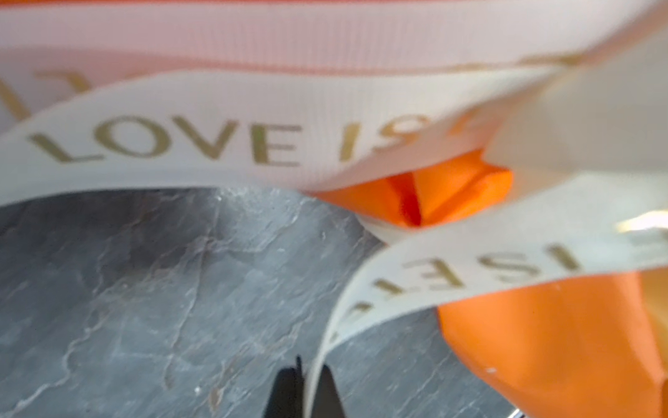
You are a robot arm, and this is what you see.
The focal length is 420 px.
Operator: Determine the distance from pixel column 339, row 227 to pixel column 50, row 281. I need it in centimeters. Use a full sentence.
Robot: The actual distance between pixel column 339, row 227 and pixel column 50, row 281 is close to 8 cm.
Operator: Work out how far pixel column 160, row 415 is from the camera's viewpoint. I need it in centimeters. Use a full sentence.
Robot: The range from the camera to pixel column 160, row 415 is 13 cm.
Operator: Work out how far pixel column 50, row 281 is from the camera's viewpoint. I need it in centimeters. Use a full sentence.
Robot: The range from the camera to pixel column 50, row 281 is 9 cm.
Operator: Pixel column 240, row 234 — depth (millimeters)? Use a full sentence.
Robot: Relative to the camera, pixel column 240, row 234 sits at a depth of 115 mm.
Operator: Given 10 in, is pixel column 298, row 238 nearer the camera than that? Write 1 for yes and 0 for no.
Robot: 1
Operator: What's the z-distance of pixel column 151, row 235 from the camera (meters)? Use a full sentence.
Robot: The depth of pixel column 151, row 235 is 0.10 m.
